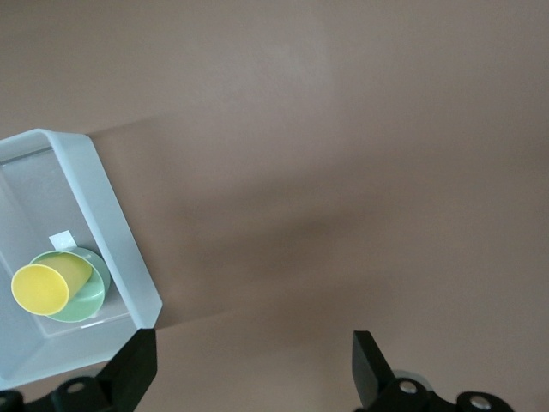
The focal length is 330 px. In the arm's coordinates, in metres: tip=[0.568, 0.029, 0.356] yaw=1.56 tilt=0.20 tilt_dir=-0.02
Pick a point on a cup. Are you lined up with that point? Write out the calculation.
Cup: at (45, 285)
Where the gripper would land: (270, 184)
Gap right in the image ≈ -0.318 m
Gap up in the image ≈ -0.119 m
Image right, in the arm's axes = (cos(yaw), sin(yaw)) = (cos(1.56), sin(1.56)) = (0.011, 1.000)
Image up, in the arm's axes = (-sin(yaw), cos(yaw)) = (-1.000, 0.011)
Move = gap right × image right + gap up × image up = -0.318 × (0.011, 1.000) + (-0.119) × (-1.000, 0.011) = (0.116, -0.319) m
Goal = tip + move = (0.568, 0.029) + (0.116, -0.319) = (0.684, -0.290) m
Distance to move = √(0.116² + (-0.319)²) = 0.339 m
Lined up (within 0.02 m)? 0.339 ≥ 0.02, so no
